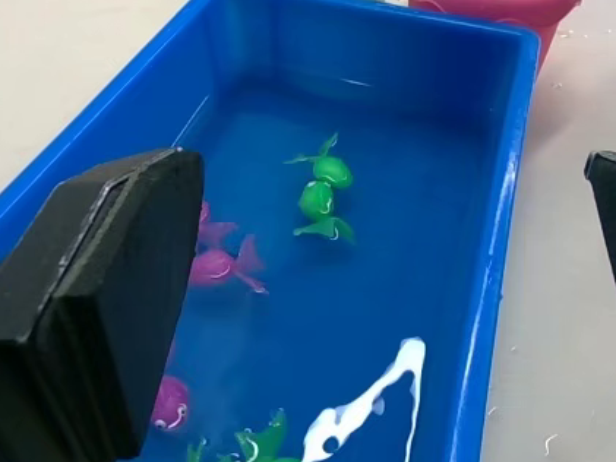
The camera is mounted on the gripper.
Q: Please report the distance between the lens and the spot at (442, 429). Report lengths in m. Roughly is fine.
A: approximately 0.18 meters
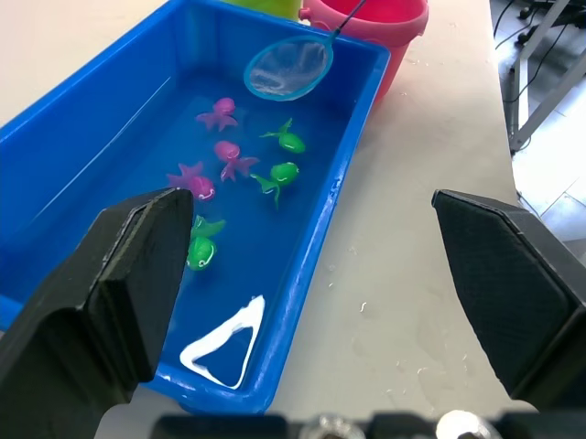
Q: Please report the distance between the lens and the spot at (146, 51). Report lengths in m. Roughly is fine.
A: approximately 0.28 meters
